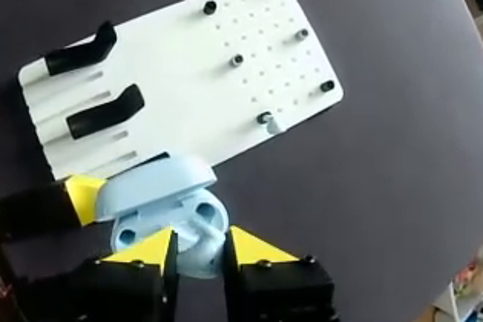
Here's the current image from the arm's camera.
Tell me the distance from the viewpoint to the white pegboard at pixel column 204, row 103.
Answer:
Estimated at 11.8 inches.
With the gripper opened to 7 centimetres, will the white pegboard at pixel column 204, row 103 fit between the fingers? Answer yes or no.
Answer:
No
